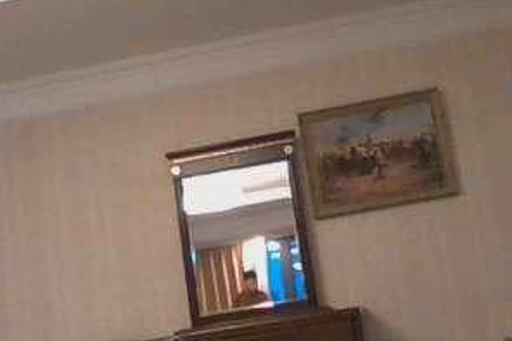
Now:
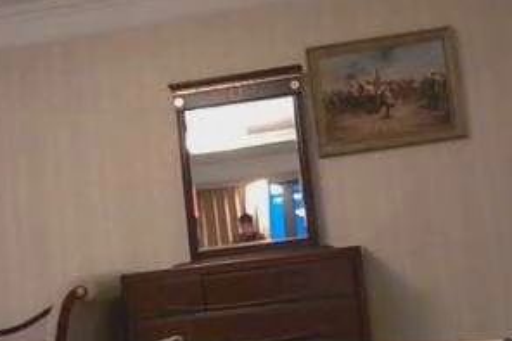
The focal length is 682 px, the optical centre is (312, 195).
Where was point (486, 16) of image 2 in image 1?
[471, 77]
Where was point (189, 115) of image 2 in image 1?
[186, 182]
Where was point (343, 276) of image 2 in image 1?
[344, 338]
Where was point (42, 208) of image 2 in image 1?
[42, 279]
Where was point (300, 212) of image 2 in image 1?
[298, 268]
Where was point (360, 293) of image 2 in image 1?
out of view
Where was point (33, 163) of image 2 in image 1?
[33, 235]
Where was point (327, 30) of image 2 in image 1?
[318, 95]
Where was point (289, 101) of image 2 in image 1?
[284, 165]
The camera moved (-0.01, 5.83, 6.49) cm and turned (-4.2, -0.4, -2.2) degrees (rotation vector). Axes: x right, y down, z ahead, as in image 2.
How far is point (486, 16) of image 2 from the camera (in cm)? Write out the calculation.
Same point in image 1: (471, 77)
Lens distortion: small
With the camera's turn undone = (471, 77) rotated by (4.2, 0.4, 2.2) degrees = (484, 31)
Parallax in y = 31 - 16 = 15 px
Pixels from centre = 31 - 195 = -164 px
Depth = (focal length * move down - pixels from centre * move ahead) / parallax = (682 * 5.83 - (-164) * 6.49) / 15 = (3976.06 - (-1064.36)) / 15 = 5040.42 / 15 = 336.0 cm
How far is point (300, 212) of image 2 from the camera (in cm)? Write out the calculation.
Same point in image 1: (298, 268)
Lens distortion: small
With the camera's turn undone = (298, 268) rotated by (4.2, 0.4, 2.2) degrees = (301, 217)
Parallax in y = 217 - 212 = 5 px, too small to triangulate
Depth by eye ~ 342.2 cm
